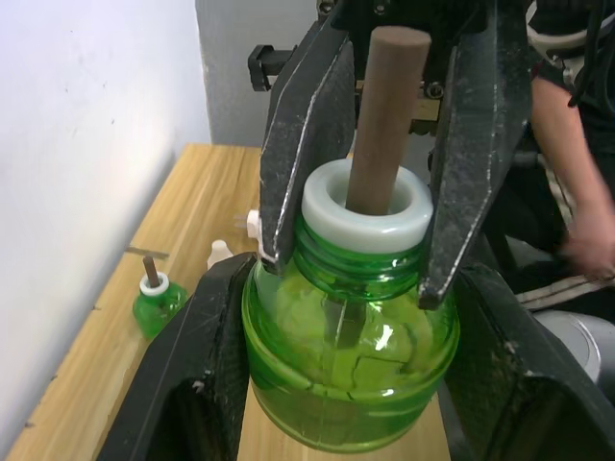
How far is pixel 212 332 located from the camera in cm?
6.3

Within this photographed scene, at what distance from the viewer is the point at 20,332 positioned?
0.242 metres

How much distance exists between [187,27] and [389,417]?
68.6cm

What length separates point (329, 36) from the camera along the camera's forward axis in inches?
3.53

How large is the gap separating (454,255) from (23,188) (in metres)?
0.285

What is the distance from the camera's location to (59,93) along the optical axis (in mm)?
288

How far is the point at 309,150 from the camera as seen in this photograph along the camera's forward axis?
7.1 cm

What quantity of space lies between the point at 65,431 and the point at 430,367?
270mm

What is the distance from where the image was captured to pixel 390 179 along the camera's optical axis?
60mm

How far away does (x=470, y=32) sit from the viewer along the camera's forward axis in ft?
0.270

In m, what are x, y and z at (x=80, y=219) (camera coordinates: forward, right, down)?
(0.312, -0.190, -0.009)

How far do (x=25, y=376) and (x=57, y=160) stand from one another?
15.4 cm

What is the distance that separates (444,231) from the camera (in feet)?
0.212

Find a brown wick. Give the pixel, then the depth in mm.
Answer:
(381, 114), 56 mm

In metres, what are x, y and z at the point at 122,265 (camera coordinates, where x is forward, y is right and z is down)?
(0.352, -0.174, 0.033)

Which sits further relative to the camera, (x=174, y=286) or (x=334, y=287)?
(x=174, y=286)

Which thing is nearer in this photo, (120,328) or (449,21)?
(449,21)

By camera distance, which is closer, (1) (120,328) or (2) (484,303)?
(2) (484,303)
